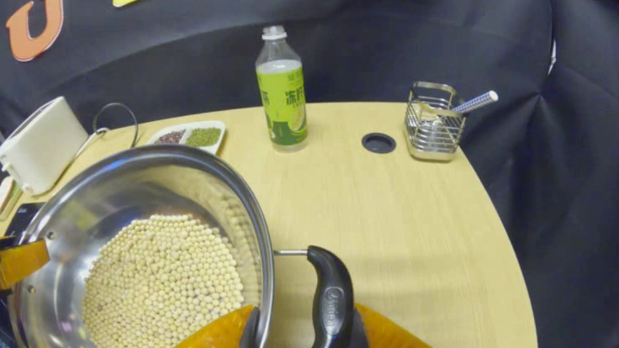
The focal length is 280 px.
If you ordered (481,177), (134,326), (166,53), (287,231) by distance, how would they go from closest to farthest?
(134,326) → (287,231) → (166,53) → (481,177)

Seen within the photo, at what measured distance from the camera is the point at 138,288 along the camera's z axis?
0.622ft

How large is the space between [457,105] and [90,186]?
475 millimetres

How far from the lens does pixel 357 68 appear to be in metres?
0.59

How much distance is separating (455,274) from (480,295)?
43 mm

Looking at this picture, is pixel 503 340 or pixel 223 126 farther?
pixel 223 126

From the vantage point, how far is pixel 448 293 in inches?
9.04

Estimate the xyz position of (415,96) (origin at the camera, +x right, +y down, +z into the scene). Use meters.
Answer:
(0.159, -0.137, 0.374)

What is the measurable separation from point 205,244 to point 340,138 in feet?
1.00

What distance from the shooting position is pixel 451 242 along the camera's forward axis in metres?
0.28

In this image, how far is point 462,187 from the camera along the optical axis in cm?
35.0

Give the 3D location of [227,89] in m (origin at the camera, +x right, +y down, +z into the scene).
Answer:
(-0.195, -0.238, 0.609)

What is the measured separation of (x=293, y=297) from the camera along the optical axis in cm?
24.1

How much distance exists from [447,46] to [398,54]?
0.13 metres

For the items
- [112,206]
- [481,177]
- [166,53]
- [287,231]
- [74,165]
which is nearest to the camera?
[112,206]

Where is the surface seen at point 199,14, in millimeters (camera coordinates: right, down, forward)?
(-235, -417, 469)

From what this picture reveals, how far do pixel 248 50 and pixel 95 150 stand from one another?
17.32 inches

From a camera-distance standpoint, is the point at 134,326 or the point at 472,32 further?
the point at 472,32

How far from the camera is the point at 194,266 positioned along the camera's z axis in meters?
0.21

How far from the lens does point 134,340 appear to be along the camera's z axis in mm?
151

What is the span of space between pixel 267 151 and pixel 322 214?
16.5cm

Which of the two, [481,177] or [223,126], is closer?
[223,126]

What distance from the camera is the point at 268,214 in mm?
332
